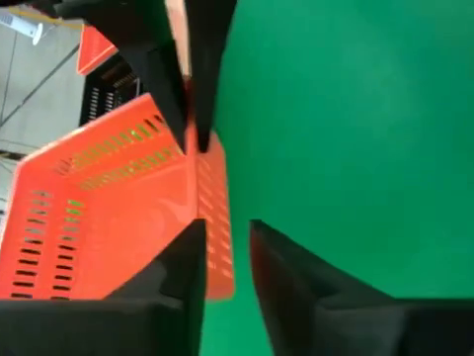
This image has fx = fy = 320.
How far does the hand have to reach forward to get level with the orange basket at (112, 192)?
About 13.8 centimetres.
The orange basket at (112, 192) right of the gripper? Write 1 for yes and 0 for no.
0
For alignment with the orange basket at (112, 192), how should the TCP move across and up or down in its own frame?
Left: 8.1 centimetres, down: 3.9 centimetres.
